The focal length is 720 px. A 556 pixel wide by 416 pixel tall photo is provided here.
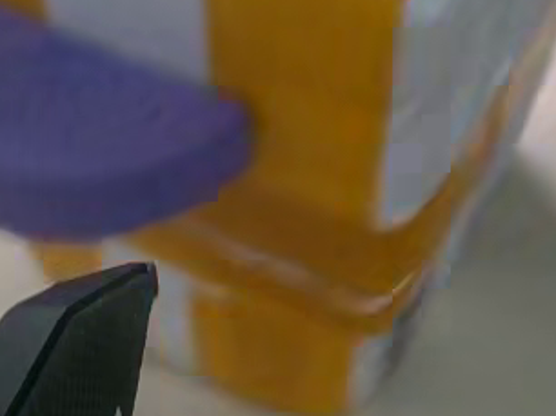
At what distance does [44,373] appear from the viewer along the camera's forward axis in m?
0.068

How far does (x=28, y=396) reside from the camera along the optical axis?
0.216 feet

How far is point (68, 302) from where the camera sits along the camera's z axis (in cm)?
7.9

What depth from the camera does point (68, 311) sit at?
0.077 m

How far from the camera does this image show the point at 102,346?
84 mm
